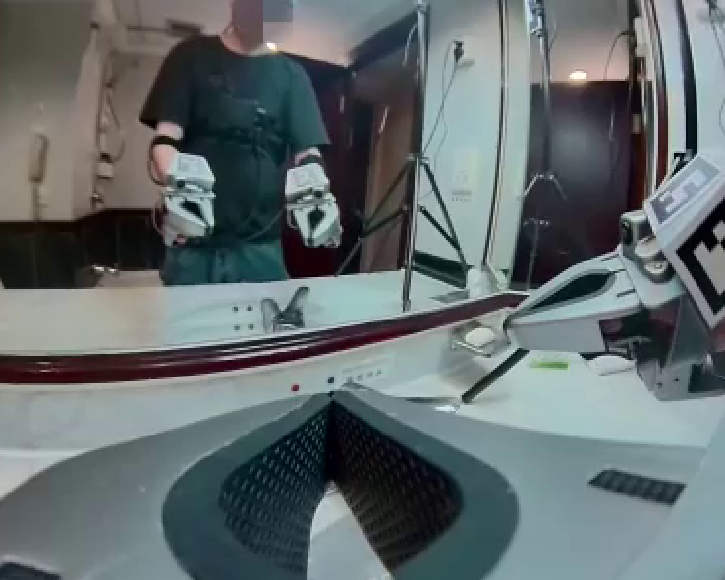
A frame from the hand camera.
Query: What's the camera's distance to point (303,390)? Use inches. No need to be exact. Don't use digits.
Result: fifteen inches
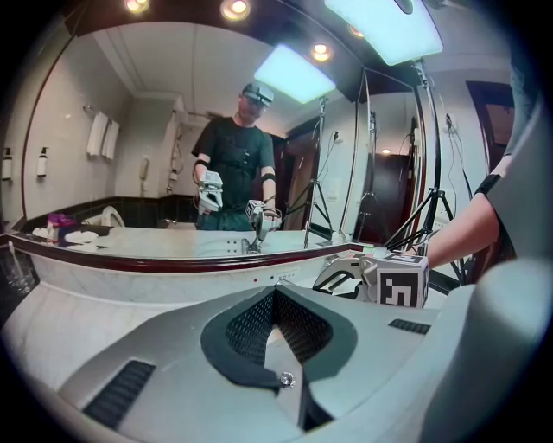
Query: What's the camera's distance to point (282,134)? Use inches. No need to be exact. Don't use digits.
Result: sixty-nine inches
